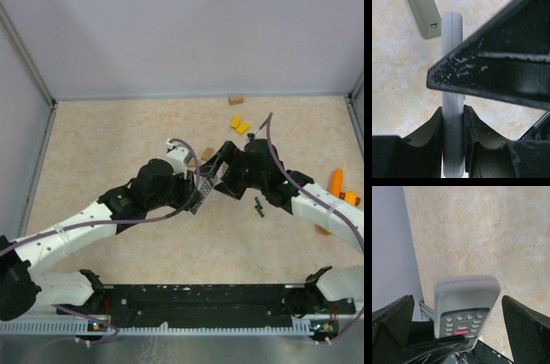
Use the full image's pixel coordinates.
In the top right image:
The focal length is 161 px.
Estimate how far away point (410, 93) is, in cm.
29.2
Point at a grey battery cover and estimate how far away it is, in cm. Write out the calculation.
Pixel: (423, 18)
Edge pixels: (416, 21), (438, 12)
Size in the image = √((438 − 416)² + (21 − 12)²) = 24 px
True size ≈ 4.6 cm
Depth = focal length × true size / size in the image = 161 × 4.6 / 24 = 30.9 cm
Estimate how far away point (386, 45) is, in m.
0.280
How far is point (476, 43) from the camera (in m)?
0.092
